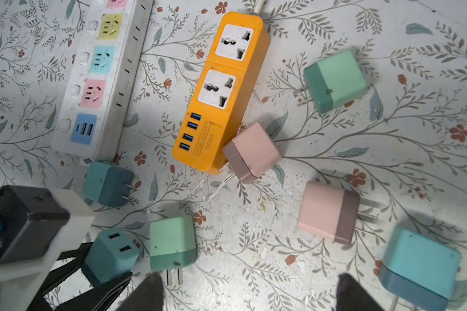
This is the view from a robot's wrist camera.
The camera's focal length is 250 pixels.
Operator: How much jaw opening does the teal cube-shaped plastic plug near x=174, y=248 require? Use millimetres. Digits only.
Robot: 43
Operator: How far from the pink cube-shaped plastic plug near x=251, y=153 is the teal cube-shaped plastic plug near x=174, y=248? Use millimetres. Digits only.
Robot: 115
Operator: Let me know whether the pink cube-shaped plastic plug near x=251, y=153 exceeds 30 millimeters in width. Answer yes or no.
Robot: yes
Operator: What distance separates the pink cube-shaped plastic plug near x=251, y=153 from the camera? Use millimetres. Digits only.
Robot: 233
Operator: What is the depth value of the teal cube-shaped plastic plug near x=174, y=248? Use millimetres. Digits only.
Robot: 239
